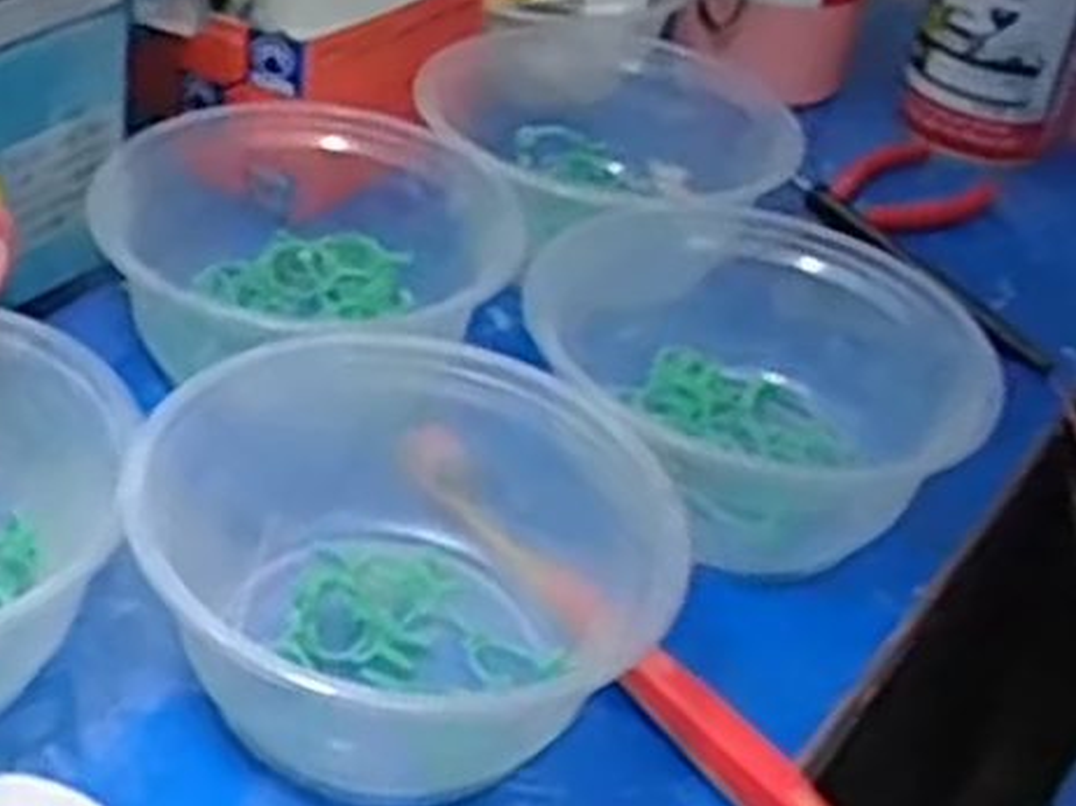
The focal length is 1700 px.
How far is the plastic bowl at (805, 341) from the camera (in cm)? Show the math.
Edge pixels: (610, 209), (868, 545)
Physical span ≈ 12.9 cm
Span in pixels = sqrt((868 - 610)^2 + (545 - 209)^2) = 424 px
Depth = focal length * physical span / span in pixels = 1700 * 12.9 / 424 = 51.7 cm
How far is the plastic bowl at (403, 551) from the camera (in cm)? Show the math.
Edge pixels: (126, 540), (692, 540)
Physical span ≈ 14.6 cm
Span in pixels = 692 - 126 = 566 px
Depth = focal length * physical span / span in pixels = 1700 * 14.6 / 566 = 43.9 cm
